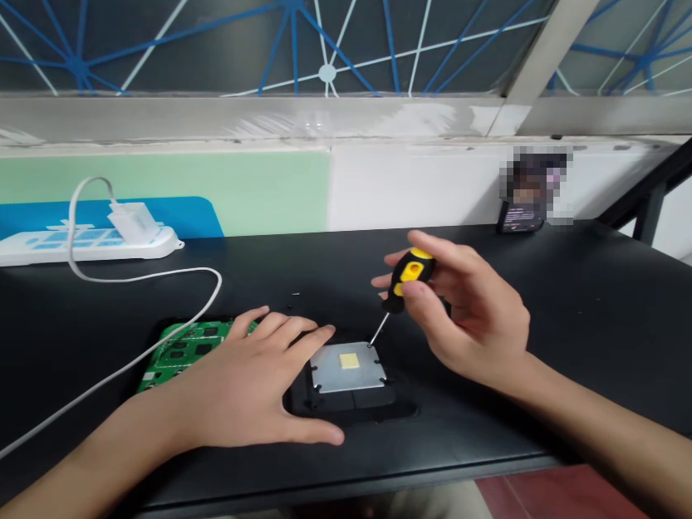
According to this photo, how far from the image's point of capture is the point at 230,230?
43.2cm

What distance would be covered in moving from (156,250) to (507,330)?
1.375 ft

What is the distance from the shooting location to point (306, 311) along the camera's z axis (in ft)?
1.00

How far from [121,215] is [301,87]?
0.33 metres

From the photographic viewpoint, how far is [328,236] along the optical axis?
1.517 feet

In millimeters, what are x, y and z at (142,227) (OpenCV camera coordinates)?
(-280, -59, 329)

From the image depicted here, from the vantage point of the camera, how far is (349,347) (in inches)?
10.29

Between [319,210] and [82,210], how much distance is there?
375mm

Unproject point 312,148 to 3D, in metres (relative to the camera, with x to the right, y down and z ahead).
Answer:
(-0.048, -0.201, 0.356)

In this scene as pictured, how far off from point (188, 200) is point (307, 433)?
15.80 inches

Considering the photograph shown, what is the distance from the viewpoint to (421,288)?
16.8 cm

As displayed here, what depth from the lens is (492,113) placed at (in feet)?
1.42

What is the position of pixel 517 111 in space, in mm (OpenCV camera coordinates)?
(254, -297, 434)

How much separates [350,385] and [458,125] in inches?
19.45

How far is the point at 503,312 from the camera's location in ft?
0.52

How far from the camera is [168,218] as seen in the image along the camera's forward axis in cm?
39.2

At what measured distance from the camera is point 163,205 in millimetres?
375

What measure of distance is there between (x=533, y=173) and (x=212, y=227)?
20.14 inches
